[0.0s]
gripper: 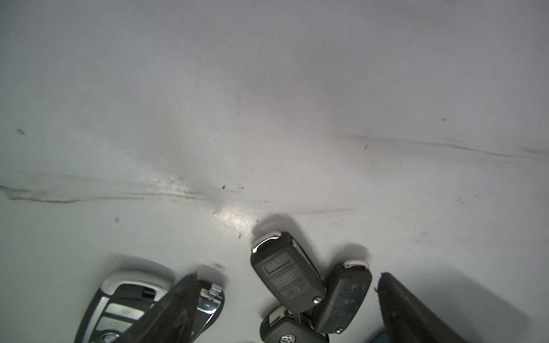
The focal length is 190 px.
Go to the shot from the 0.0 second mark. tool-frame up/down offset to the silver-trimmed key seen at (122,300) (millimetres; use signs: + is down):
34
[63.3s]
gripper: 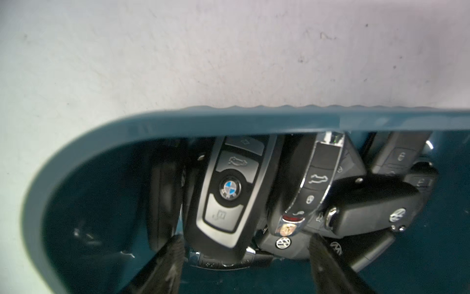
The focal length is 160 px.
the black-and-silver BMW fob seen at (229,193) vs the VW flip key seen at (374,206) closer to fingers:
black-and-silver BMW fob
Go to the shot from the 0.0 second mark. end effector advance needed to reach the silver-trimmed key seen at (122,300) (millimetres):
11
